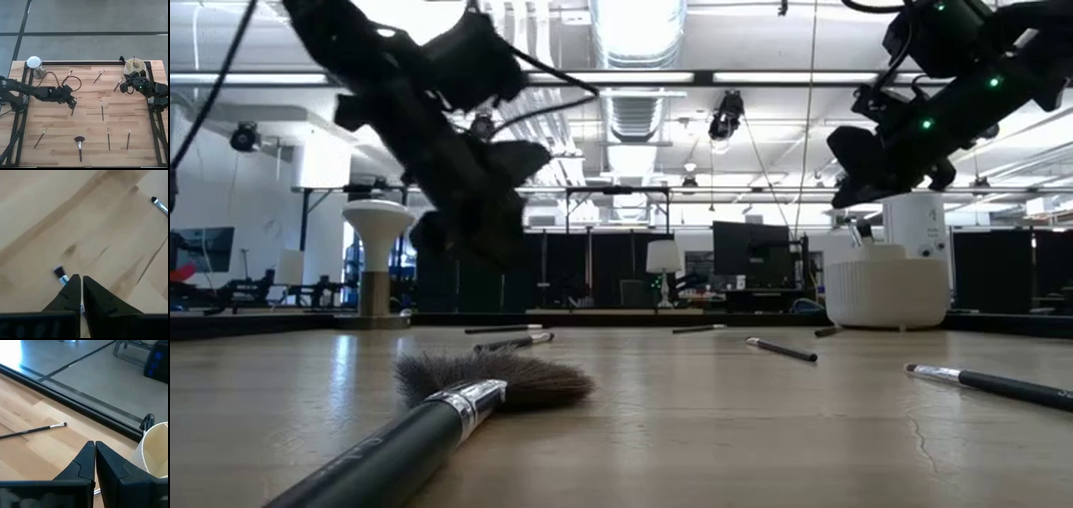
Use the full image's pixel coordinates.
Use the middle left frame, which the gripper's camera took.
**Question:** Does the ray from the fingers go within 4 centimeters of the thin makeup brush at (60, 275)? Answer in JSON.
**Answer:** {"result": true}

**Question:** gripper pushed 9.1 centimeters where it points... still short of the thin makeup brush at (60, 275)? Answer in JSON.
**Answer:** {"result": false}

